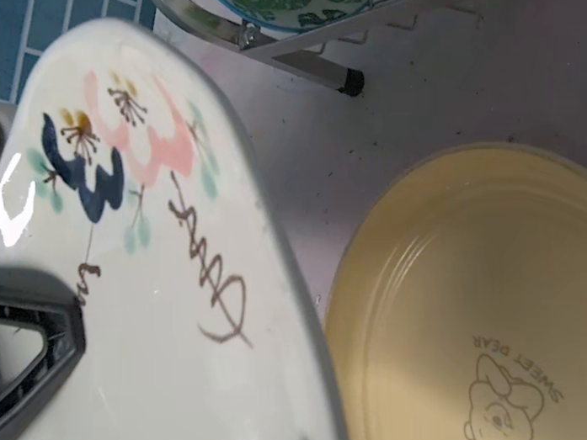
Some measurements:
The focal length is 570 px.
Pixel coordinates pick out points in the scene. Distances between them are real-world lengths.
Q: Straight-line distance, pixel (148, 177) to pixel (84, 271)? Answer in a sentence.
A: It comes to 5.3 centimeters.
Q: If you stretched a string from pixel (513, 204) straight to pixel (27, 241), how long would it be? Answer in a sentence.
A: I'd say 18.4 centimeters.
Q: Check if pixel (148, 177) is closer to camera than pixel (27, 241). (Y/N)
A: Y
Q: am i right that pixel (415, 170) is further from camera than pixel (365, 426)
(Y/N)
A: N
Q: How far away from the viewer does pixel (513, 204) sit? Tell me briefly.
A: Estimated at 22.3 centimeters.
